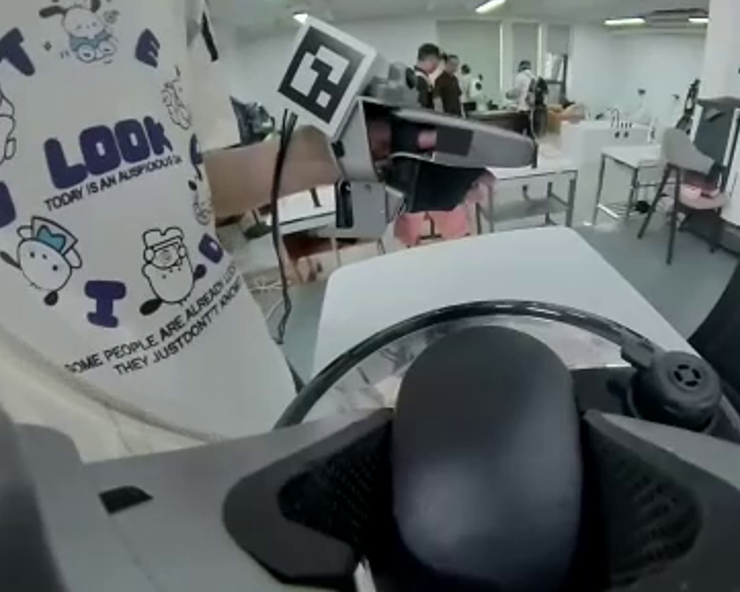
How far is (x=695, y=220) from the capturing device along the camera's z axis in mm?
1555

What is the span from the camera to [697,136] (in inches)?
49.33

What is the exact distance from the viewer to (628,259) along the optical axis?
169.1cm

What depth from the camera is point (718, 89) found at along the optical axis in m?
1.13

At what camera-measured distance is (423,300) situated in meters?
0.61

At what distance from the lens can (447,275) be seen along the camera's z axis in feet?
2.13

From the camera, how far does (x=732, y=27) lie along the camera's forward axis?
757 mm

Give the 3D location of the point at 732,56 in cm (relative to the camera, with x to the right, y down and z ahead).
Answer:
(281.0, -205.3, 89.4)

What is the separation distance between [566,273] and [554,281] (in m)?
0.04

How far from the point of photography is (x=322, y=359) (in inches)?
21.60

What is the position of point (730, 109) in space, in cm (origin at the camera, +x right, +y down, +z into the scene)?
(235.1, -130.0, 90.5)

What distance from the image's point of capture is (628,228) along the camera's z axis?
1949 mm

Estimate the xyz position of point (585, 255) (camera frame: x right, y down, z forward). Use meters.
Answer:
(0.481, -0.088, 0.582)

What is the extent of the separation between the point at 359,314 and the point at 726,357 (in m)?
0.79

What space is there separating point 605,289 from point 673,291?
5.405 feet
